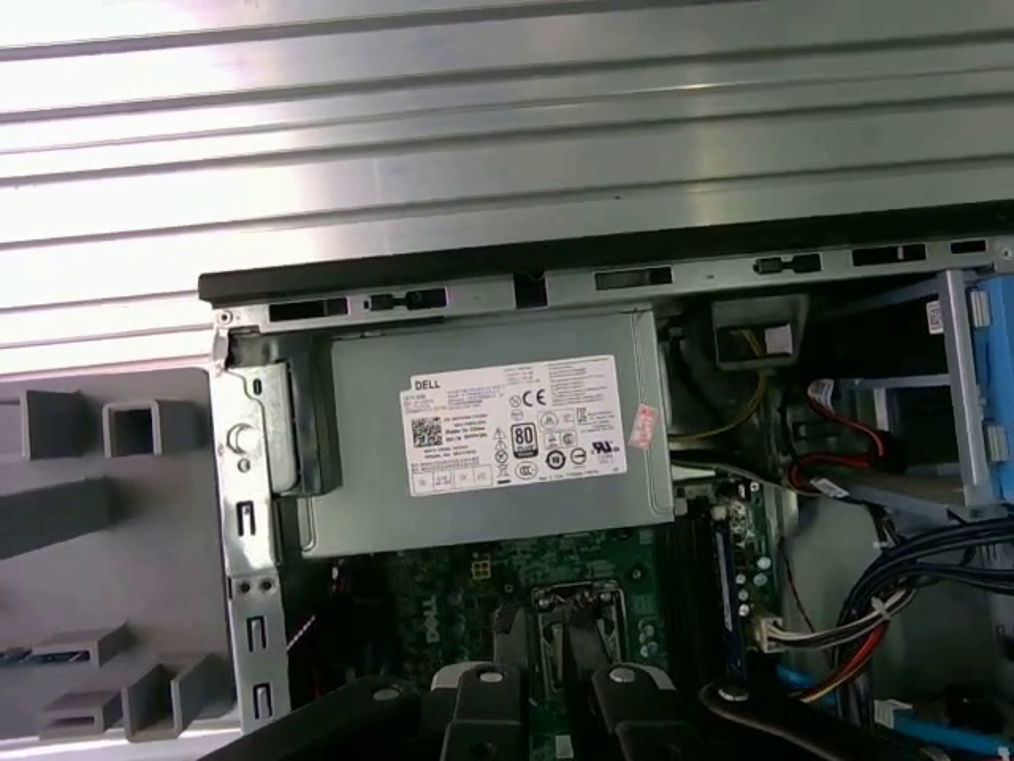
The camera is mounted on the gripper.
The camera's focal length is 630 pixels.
Measured from the camera, the power supply is 22 cm away.
Measured along its longest side, the power supply is about 12 cm.
From the image, the width of the power supply is estimated at 8 cm.
